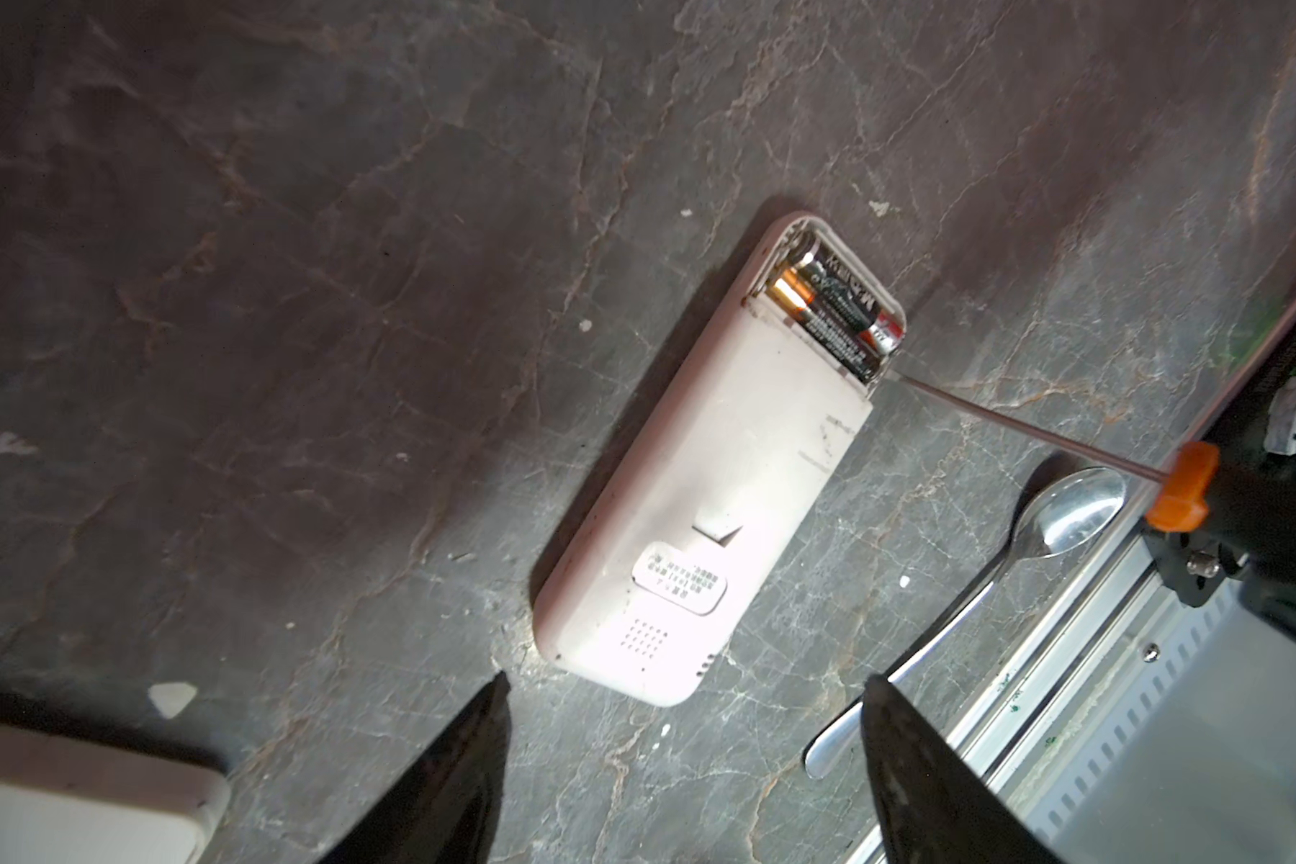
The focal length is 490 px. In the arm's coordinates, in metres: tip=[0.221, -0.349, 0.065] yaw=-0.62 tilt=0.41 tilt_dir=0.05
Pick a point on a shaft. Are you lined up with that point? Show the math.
Shaft: at (981, 412)
Where the gripper would land: (633, 601)
Offset right in the image ≈ 0.126 m
Offset up in the image ≈ 0.039 m
Image right, in the arm's axes = (cos(yaw), sin(yaw)) = (cos(-0.62), sin(-0.62)) = (0.814, -0.581)
Image up, in the arm's axes = (-sin(yaw), cos(yaw)) = (0.581, 0.814)
Move = offset right × image right + offset up × image up = 0.126 × (0.814, -0.581) + 0.039 × (0.581, 0.814) = (0.125, -0.041) m
New position = tip + move = (0.221, -0.349) + (0.125, -0.041) = (0.346, -0.390) m
Length of the move = √(0.125² + (-0.041)²) = 0.132 m
Lined up (within 0.02 m)? 0.132 ≥ 0.02, so no
